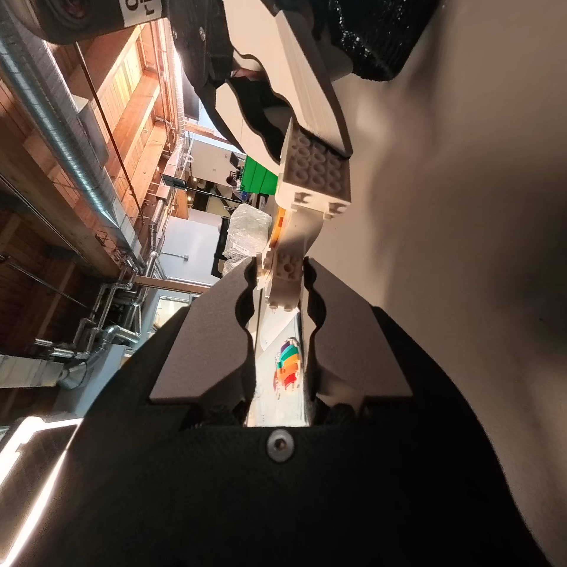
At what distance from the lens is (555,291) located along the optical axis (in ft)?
0.255

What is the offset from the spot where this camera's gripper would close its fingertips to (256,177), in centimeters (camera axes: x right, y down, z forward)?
(-6.5, -23.8, 41.9)

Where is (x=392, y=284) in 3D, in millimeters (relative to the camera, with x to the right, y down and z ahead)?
(70, 0, 152)

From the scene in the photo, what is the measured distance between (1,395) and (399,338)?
185.56 inches

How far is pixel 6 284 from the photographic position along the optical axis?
296.1 cm

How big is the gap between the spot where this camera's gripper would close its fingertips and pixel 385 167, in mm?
113

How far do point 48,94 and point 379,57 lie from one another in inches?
125.02

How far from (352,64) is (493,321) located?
15.2 centimetres

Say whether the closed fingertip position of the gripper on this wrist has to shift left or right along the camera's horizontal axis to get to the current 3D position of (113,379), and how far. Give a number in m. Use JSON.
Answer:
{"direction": "left", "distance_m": 0.048}

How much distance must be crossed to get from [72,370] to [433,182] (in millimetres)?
5109

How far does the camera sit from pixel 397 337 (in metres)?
0.082

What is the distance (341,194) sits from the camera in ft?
0.355

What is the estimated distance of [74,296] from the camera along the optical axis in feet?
13.588

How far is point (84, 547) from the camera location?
38 mm

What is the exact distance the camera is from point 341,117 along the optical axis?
0.114 meters

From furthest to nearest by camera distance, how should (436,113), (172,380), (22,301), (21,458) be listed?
(22,301)
(21,458)
(436,113)
(172,380)

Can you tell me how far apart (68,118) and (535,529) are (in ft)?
11.600

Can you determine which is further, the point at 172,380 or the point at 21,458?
the point at 21,458

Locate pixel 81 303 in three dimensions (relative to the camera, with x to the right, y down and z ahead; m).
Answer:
(-3.629, 0.358, 4.277)

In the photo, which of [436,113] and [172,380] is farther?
[436,113]

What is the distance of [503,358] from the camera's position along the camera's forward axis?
88 mm

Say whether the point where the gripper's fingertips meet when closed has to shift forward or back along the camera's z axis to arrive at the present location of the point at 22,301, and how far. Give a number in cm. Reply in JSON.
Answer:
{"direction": "forward", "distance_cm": 309.0}

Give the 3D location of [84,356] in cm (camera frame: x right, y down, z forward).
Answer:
(-320.7, 117.0, 382.5)

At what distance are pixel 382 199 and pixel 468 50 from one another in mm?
84

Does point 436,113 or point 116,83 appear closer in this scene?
point 436,113

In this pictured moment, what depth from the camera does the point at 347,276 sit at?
0.684 ft

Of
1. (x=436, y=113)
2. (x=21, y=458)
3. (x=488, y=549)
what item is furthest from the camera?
(x=21, y=458)
